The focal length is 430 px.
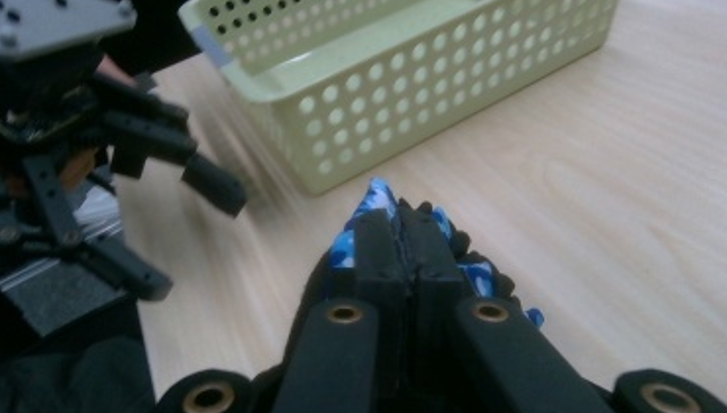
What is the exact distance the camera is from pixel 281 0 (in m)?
0.39

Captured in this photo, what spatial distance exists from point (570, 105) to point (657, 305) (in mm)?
159

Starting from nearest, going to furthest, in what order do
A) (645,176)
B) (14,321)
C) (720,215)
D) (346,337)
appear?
(346,337) → (720,215) → (645,176) → (14,321)

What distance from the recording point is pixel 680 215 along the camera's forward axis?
229mm

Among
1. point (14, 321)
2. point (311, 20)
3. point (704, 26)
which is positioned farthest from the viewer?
point (14, 321)

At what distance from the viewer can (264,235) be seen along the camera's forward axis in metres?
0.27

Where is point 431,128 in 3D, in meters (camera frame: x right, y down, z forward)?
(0.047, -0.053, 0.298)

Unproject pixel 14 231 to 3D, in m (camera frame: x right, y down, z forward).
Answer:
(-0.146, 0.010, 0.173)

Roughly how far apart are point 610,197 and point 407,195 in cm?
11.5

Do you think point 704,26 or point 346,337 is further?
point 704,26

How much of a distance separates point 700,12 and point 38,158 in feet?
1.55

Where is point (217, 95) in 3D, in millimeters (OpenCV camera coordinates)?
(-140, -106, 404)

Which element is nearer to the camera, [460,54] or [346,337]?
[346,337]

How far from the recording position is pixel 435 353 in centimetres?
7.9

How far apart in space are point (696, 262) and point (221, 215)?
272mm

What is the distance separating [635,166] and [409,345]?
238 millimetres

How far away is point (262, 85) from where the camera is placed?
0.40 metres

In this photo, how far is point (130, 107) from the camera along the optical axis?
0.23 meters

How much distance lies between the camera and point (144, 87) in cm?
44.6

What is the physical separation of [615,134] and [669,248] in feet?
0.30

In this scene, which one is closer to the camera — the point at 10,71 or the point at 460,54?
the point at 10,71

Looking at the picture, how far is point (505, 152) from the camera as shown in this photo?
0.930 ft

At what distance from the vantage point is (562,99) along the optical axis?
12.23 inches
